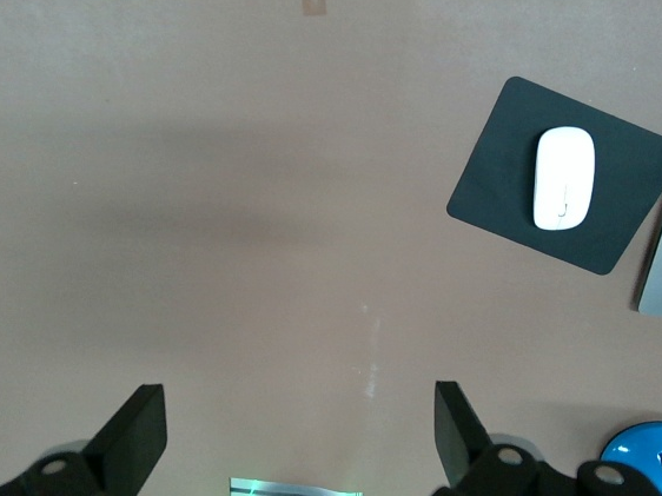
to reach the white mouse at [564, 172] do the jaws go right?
Yes.

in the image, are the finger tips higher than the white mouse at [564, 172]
No.

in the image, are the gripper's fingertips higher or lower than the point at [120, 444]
The gripper's fingertips are higher in the image.

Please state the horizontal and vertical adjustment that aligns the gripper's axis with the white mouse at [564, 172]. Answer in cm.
Go 25.2 cm right and 8.2 cm up.

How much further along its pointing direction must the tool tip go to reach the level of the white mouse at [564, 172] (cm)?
Still 31.6 cm.

